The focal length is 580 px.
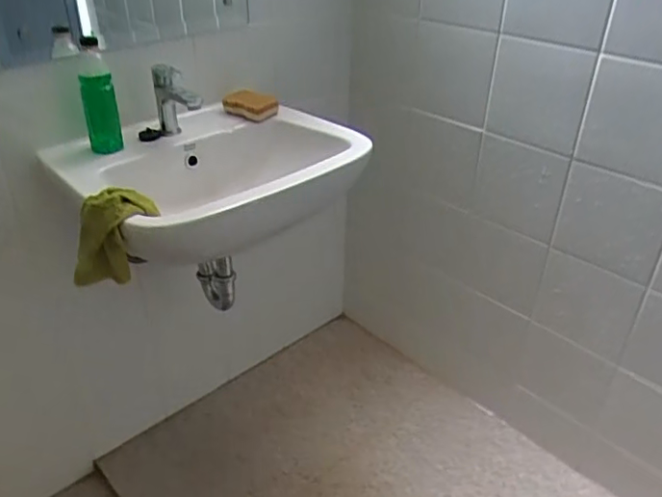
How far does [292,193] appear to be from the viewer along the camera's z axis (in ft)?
3.011

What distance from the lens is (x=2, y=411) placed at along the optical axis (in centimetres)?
124.1

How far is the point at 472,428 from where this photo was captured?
1.505 m

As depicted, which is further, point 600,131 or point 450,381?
point 450,381

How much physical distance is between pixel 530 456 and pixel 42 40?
4.483ft

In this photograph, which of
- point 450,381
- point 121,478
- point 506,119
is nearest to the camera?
point 506,119

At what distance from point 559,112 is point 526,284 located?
0.379m

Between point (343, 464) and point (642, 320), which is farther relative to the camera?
point (343, 464)

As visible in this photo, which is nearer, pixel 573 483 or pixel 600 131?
pixel 600 131

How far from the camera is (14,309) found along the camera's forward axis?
45.01 inches

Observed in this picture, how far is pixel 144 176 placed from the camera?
106.2cm

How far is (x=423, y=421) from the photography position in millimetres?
1519

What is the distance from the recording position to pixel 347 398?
1597 millimetres

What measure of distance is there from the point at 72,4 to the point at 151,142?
1.338m

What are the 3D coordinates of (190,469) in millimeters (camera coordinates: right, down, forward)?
(-340, 532, 1392)

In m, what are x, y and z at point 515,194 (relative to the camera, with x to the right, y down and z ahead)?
(0.393, -0.116, 1.258)

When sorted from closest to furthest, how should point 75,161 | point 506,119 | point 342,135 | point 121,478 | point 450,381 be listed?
point 75,161, point 342,135, point 506,119, point 121,478, point 450,381

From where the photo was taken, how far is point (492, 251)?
1320 millimetres

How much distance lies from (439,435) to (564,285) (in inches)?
19.78

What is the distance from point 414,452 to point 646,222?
0.750 metres

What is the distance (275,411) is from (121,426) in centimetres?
39.0

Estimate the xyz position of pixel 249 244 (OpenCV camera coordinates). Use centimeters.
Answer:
(-13.5, -0.7, 96.4)

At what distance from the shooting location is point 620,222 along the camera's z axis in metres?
1.127
